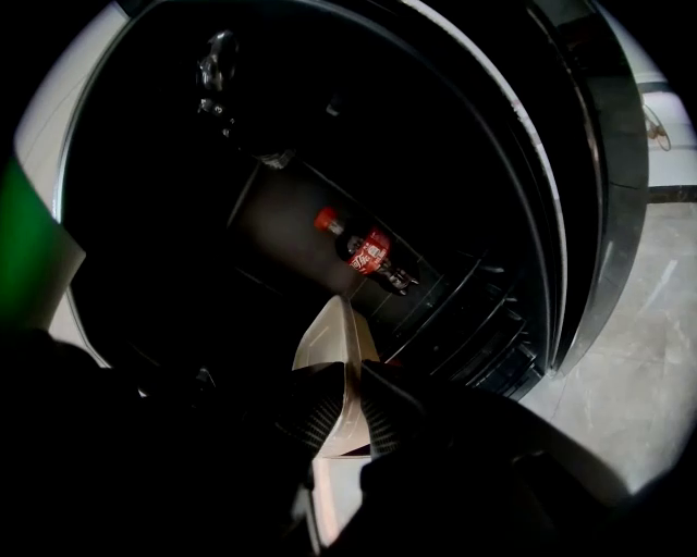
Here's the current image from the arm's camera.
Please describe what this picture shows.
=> The picture is a wide-angle view past a pale gripper tip toward a bottle of dark soda lying inside a dark, black-walled space, with a grey floor visible at the right.
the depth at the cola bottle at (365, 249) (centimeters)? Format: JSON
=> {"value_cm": 19.4}
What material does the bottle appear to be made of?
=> The bottle appears to be made of plastic.
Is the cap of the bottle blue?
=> No, the cap of the bottle is red.
